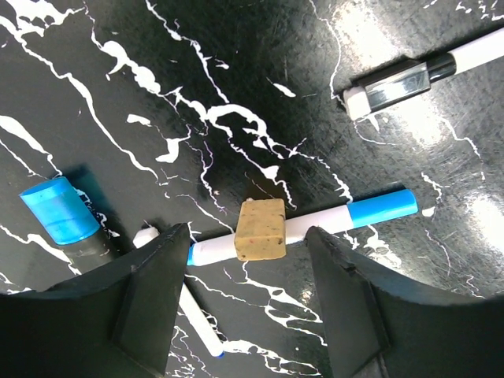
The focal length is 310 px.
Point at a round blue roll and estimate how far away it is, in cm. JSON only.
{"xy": [53, 200], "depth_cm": 15.2}
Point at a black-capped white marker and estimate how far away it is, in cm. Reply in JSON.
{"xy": [387, 87], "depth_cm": 11.6}
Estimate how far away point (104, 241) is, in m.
0.171
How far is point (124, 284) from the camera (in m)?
0.077
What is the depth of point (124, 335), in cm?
7.5
